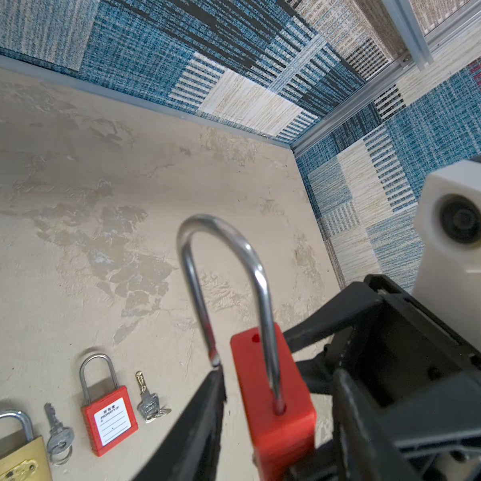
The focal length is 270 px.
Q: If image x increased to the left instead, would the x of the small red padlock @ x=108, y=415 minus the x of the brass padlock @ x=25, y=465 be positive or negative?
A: negative
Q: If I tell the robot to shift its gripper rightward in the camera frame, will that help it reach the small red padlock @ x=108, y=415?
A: no
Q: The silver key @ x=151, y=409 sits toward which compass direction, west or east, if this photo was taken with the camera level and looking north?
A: west
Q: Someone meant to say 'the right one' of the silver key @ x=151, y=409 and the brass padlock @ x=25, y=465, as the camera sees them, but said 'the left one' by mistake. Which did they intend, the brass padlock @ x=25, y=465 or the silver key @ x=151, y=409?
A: the silver key
